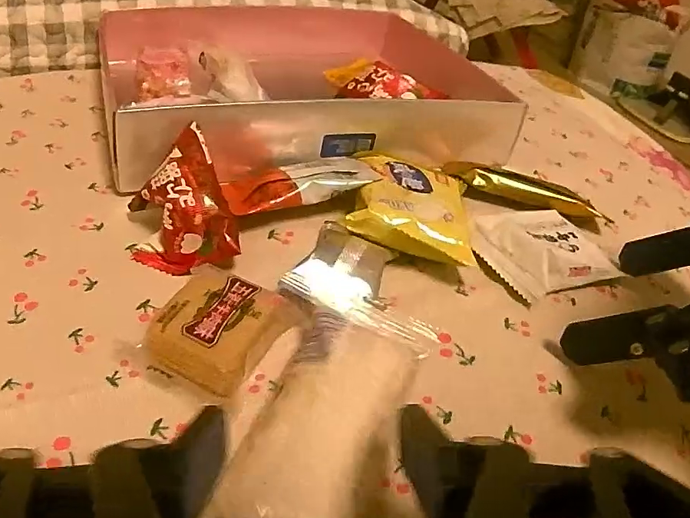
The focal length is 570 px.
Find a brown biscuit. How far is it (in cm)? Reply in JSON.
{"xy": [213, 331], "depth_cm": 19.7}
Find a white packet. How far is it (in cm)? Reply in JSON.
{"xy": [543, 250], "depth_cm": 26.5}
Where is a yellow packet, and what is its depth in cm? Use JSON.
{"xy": [413, 216], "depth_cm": 25.7}
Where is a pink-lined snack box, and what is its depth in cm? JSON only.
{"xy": [317, 131], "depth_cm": 29.7}
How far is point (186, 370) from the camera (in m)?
0.196
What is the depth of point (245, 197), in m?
0.270
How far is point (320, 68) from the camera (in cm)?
44.6
